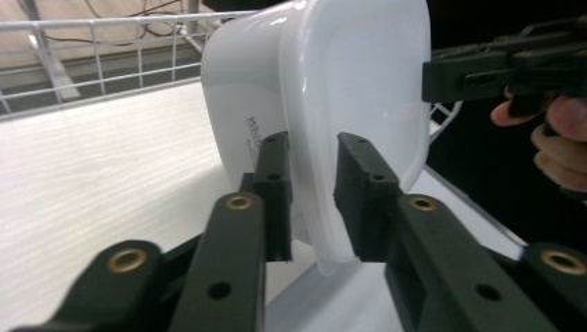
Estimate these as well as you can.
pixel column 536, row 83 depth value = 16 centimetres
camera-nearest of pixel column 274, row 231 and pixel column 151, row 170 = Pixel column 274, row 231
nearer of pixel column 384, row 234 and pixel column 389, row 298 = Pixel column 384, row 234
